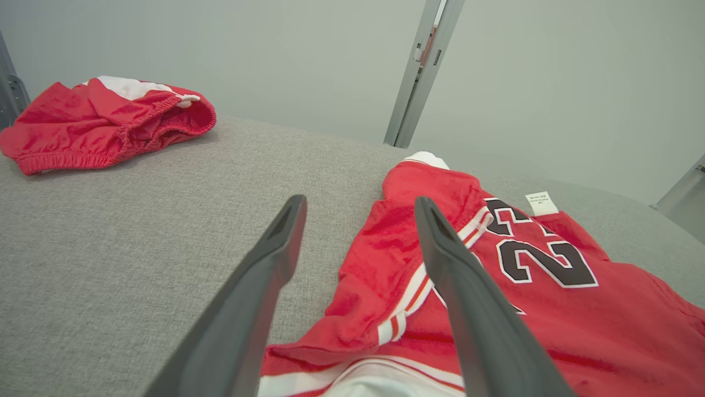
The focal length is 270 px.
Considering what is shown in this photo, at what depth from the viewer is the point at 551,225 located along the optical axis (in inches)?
11.56

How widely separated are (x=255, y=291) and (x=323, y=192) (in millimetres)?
219

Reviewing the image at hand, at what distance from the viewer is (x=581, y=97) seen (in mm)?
691

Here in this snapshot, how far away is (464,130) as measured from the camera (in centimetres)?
74.4

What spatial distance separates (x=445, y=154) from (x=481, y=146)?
0.341 feet

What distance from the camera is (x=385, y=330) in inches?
5.42

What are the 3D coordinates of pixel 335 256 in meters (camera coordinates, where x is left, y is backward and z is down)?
(0.014, -0.221, 0.056)

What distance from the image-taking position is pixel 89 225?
7.76 inches

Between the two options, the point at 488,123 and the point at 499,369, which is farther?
the point at 488,123

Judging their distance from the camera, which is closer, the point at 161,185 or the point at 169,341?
the point at 169,341

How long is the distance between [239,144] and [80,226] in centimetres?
17.6

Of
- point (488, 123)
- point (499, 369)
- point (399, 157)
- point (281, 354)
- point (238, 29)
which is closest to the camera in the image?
point (499, 369)

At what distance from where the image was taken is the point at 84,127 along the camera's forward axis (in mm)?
260

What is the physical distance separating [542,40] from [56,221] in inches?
34.46

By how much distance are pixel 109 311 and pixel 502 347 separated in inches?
8.23

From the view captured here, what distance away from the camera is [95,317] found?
15.1cm

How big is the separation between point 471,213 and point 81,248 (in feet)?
1.01

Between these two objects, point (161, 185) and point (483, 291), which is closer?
point (483, 291)

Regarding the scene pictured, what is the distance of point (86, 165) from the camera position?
23.9cm

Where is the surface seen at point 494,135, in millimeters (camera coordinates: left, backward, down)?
(-398, -751, -151)

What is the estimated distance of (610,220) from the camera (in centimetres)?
39.8

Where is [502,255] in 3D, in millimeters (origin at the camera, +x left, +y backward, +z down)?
(-131, -233, 58)

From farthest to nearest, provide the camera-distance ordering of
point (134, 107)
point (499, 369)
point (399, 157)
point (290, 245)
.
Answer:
1. point (399, 157)
2. point (134, 107)
3. point (290, 245)
4. point (499, 369)
